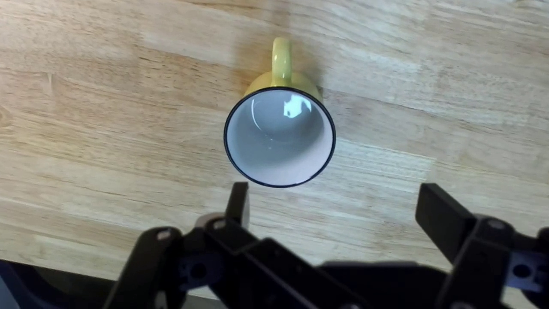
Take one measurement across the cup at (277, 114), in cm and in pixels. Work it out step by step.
True span ≈ 8.8 cm
Endpoints: (244, 94), (334, 149)
Apparent span = sqrt((334 - 244)^2 + (149 - 94)^2) = 105 px
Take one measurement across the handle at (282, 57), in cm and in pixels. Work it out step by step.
True span ≈ 4.1 cm
Endpoints: (281, 85), (283, 37)
Apparent span = sqrt((283 - 281)^2 + (85 - 37)^2) = 48 px
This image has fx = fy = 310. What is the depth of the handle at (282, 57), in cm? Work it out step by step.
Depth = focal length * true span / apparent span = 310 * 4.1 / 48 = 26.5 cm
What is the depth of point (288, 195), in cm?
40.1
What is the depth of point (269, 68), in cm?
32.5
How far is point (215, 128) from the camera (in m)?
0.361
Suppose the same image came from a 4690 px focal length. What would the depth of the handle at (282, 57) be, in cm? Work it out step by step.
Depth = focal length * true span / apparent span = 4690 * 4.1 / 48 = 400.6 cm
